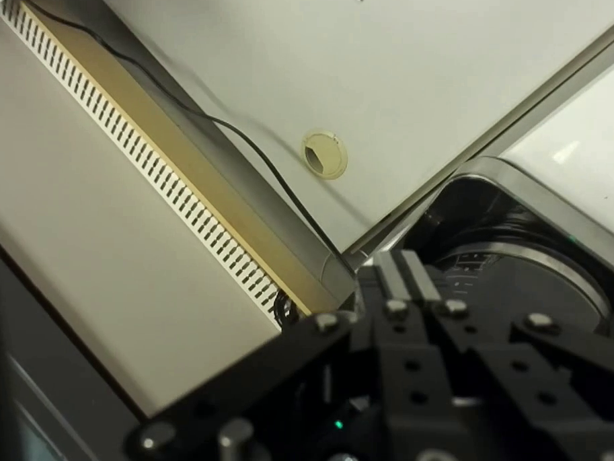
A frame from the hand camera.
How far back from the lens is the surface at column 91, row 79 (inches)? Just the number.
26.4

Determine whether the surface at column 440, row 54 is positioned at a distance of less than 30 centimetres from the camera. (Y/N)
N.

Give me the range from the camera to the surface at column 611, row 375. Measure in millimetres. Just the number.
104

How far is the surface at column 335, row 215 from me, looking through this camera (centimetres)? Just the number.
73.0

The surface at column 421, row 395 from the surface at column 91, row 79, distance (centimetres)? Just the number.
70.2

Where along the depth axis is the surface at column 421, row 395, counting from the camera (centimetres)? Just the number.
8.9

